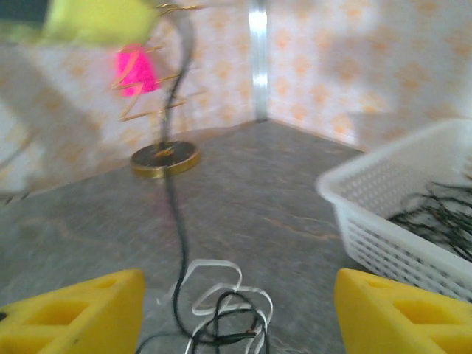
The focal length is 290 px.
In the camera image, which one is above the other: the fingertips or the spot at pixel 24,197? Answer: the spot at pixel 24,197
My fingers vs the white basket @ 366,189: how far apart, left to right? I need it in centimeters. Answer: right: 16.4 centimeters
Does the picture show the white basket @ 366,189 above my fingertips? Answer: yes
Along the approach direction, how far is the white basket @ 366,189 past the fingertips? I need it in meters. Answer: ~0.257 meters
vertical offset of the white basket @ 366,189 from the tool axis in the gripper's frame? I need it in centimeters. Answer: down: 10.8 centimeters
